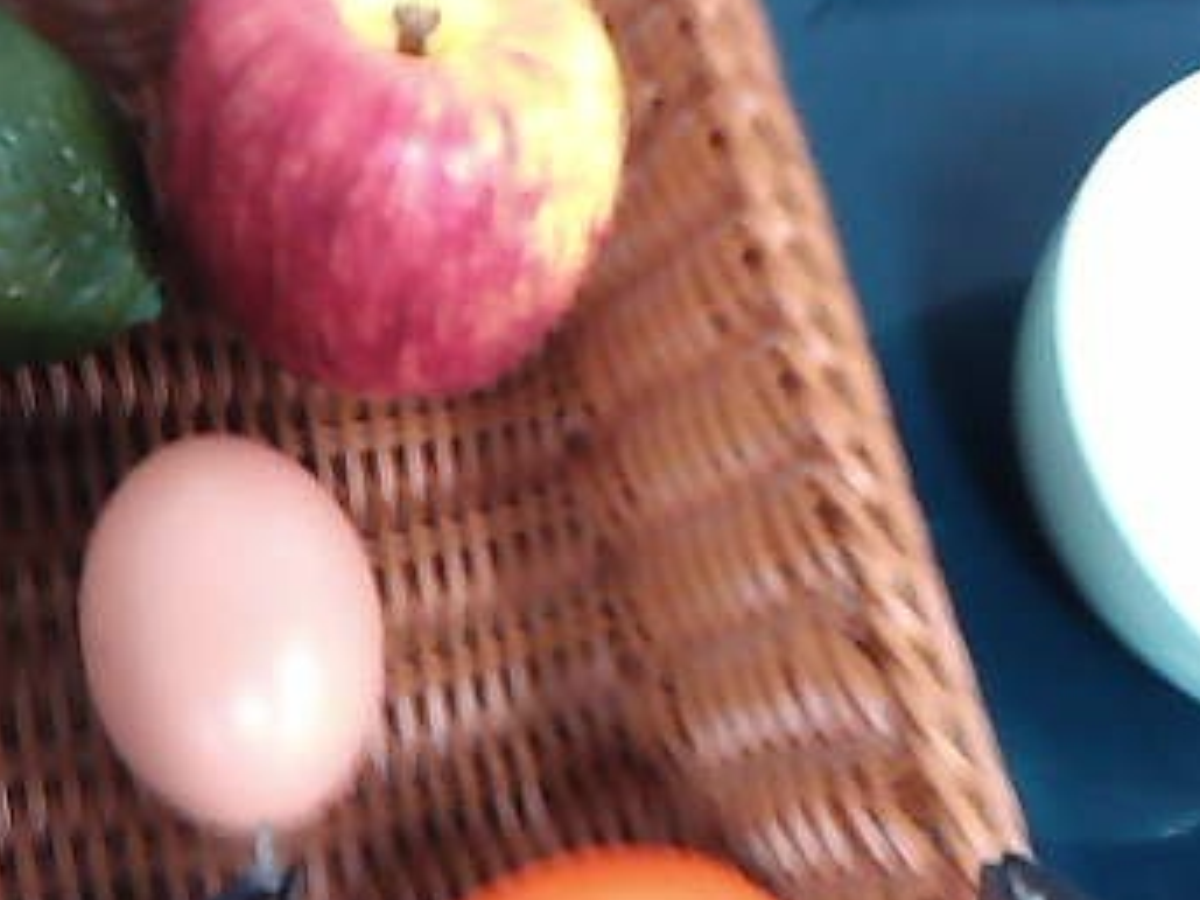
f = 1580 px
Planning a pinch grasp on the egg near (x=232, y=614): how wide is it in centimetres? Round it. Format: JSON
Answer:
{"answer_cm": 4}
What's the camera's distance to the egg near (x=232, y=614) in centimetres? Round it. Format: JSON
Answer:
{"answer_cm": 23}
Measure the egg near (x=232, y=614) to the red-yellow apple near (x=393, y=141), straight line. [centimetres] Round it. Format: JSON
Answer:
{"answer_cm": 7}
